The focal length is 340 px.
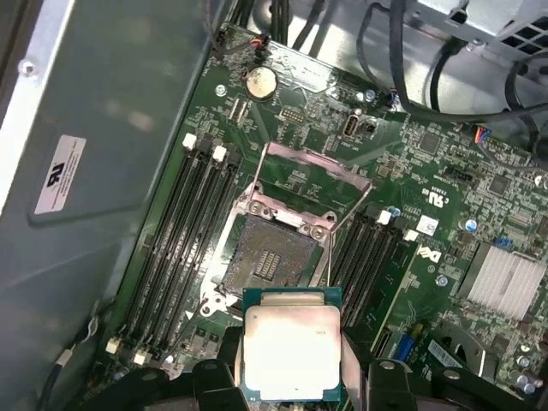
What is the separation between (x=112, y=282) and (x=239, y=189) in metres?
0.109

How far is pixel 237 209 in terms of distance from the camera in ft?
0.777

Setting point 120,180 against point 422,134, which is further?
point 422,134

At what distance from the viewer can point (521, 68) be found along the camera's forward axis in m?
0.246

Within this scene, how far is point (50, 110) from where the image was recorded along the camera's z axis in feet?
0.344

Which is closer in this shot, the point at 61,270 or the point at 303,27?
the point at 61,270

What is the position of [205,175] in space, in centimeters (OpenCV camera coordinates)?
(-4.6, -2.4, 23.6)

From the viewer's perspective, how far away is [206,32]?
215 mm

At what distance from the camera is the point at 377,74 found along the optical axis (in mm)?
244

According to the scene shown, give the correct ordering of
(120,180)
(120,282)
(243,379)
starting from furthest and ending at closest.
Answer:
(120,282) → (120,180) → (243,379)

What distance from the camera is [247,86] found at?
9.00 inches

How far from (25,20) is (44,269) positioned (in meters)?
0.097

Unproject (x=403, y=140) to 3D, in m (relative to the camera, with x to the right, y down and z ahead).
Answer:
(0.092, -0.049, 0.237)

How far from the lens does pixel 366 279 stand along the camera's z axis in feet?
0.791

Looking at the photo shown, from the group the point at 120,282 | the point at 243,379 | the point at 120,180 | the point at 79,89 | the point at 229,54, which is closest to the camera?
the point at 79,89

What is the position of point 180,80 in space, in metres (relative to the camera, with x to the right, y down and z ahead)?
(-0.056, -0.078, 0.204)

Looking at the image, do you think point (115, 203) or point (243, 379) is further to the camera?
point (115, 203)

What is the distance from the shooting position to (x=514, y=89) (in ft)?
0.729

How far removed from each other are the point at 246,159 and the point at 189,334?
0.133 meters

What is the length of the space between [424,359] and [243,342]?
0.450 ft

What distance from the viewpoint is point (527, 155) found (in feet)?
0.783

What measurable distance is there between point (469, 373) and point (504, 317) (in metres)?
0.185

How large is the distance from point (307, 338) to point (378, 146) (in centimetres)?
14.5
